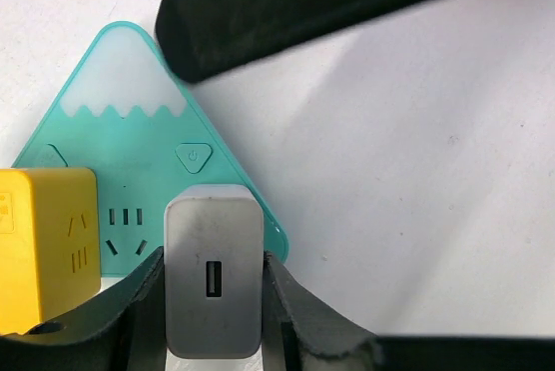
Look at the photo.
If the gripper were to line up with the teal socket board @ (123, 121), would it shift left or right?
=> left
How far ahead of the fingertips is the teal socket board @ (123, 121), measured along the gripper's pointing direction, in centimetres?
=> 5.9
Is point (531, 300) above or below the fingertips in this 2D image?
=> below
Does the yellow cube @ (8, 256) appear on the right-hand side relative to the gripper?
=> no
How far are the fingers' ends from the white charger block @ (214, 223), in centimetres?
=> 2.9
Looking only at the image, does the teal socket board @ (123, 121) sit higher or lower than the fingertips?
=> higher
